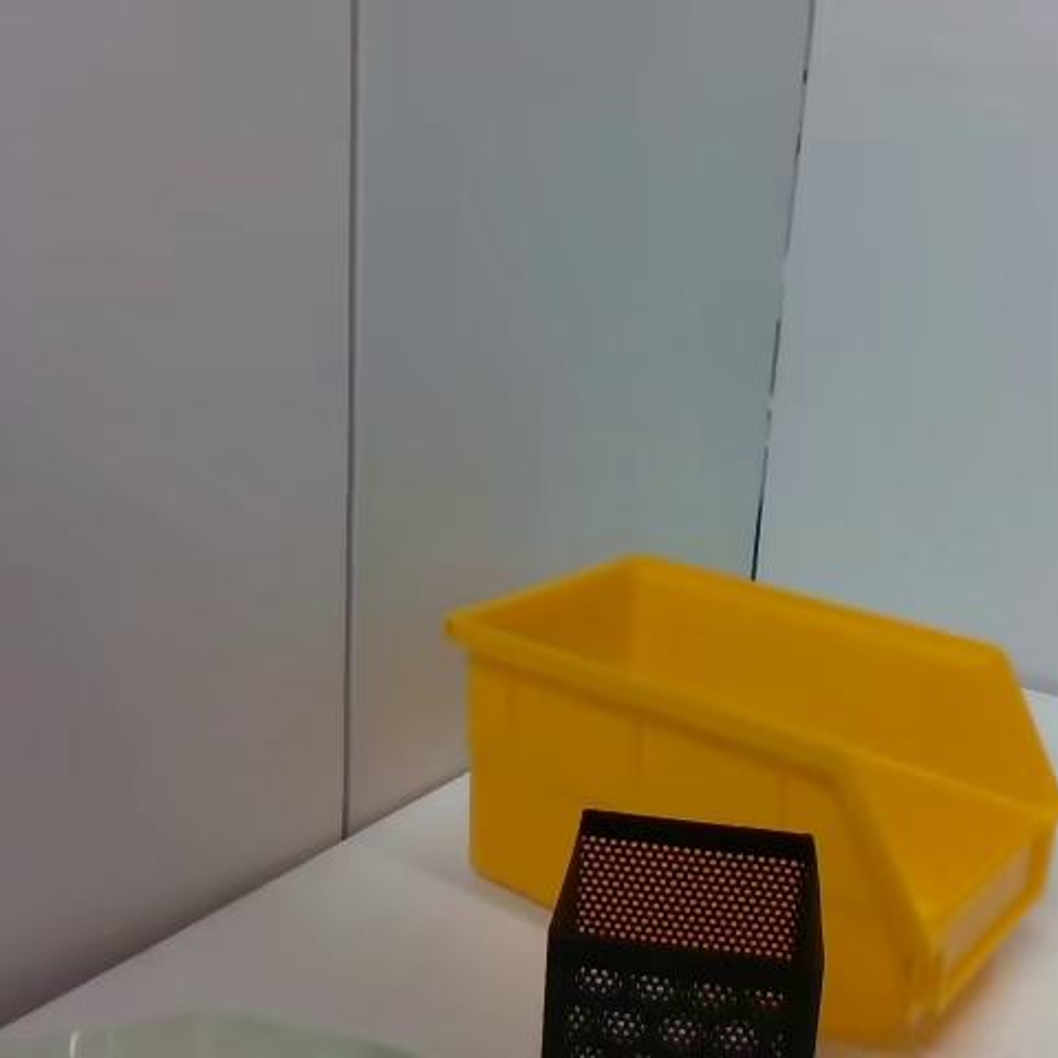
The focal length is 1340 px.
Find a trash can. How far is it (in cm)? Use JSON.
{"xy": [774, 739], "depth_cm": 46.2}
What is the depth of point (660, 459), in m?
0.79
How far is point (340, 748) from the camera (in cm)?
59.8
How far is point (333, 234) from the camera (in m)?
0.53
